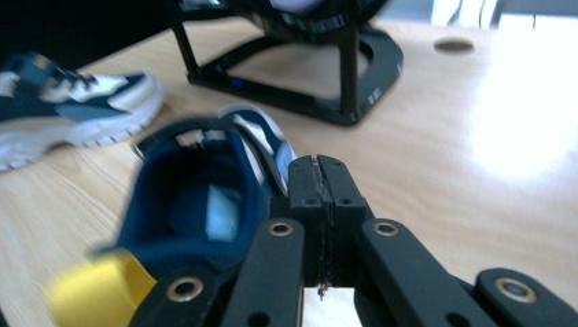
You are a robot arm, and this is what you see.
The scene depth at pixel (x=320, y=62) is 16.6 inches.
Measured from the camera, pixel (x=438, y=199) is 8.8 inches away.
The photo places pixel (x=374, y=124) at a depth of 11.8 inches.
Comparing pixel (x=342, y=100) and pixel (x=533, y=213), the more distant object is pixel (x=342, y=100).
